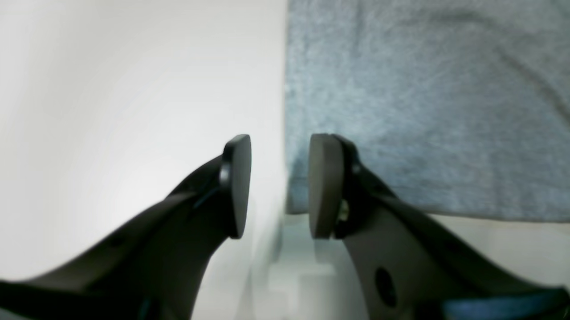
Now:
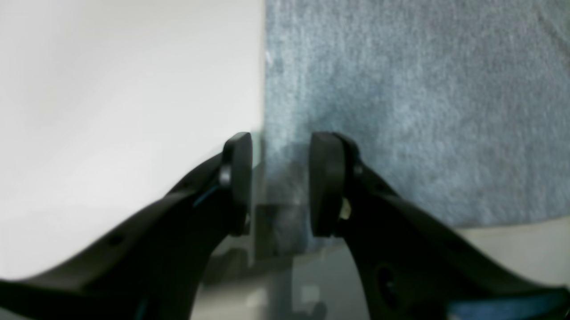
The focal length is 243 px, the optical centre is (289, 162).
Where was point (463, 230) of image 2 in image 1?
hidden
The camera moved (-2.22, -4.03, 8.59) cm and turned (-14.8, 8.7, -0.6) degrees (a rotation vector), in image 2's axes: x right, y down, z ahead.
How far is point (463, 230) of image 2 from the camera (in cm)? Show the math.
Same point in image 1: hidden, so can't triangulate
Depth ~ 16.1 cm
